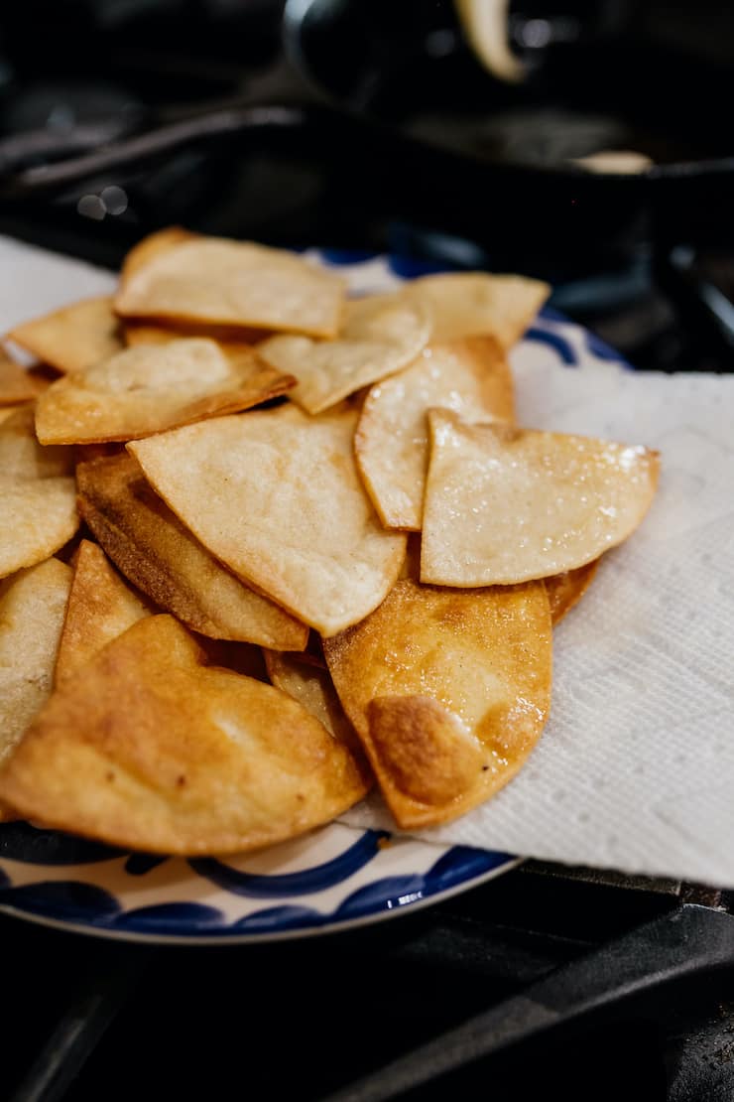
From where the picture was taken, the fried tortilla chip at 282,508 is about 34.5 cm away.
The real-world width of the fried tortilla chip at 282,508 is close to 7.0 cm.
